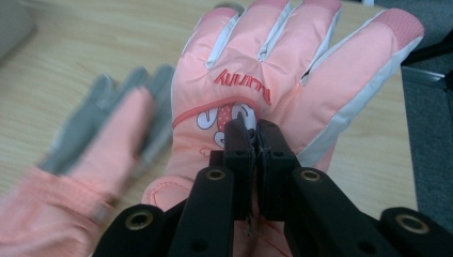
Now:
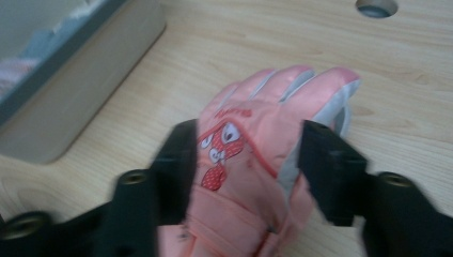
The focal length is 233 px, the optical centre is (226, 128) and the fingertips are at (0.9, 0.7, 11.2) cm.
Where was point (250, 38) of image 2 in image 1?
[120, 39]
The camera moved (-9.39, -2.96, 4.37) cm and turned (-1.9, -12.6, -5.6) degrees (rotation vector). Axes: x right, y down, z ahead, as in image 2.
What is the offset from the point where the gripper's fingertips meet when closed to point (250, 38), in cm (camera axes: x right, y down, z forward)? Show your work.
Same point in image 1: (120, 39)
Lens distortion: small
With the camera's turn undone = (120, 39) rotated by (1.9, 12.6, 5.6) degrees = (185, 29)
Shift in x = 185 - 250 = -65 px
Pixels from centre = 185 - 226 = -41 px
Depth = (focal length × move right - pixels from centre × move ahead) / shift = (233 × (-9.39) - (-41) × 4.37) / (-65) = (-2187.87 - (-179.17)) / (-65) = -2008.7 / (-65) = 30.9 cm
Right of the camera = (x - centre x) × depth / focal length = (250 - 226) × 30.9 / 233 = 3.2 cm
Down from the camera = (y - centre y) × depth / focal length = (38 - 128) × 30.9 / 233 = -11.9 cm
Offset = (right, down, depth) - fingertips = (3.2, -11.9, 30.9) - (0.9, 0.7, 11.2) = (2.3, -12.6, 19.7) cm
Would the fingertips close on that exact spot? no
